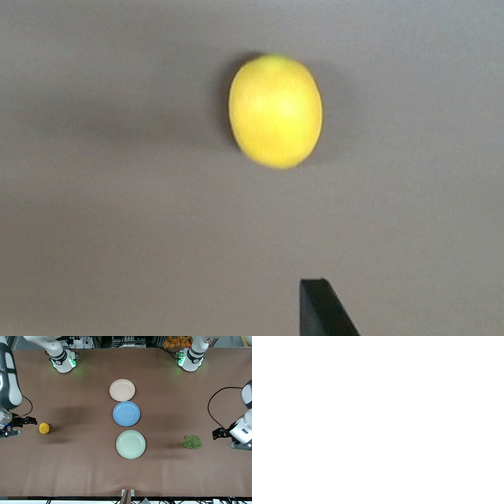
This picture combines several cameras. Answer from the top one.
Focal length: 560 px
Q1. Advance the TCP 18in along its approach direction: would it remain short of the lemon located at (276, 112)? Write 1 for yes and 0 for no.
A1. 0

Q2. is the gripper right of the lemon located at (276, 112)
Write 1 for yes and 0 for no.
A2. 0

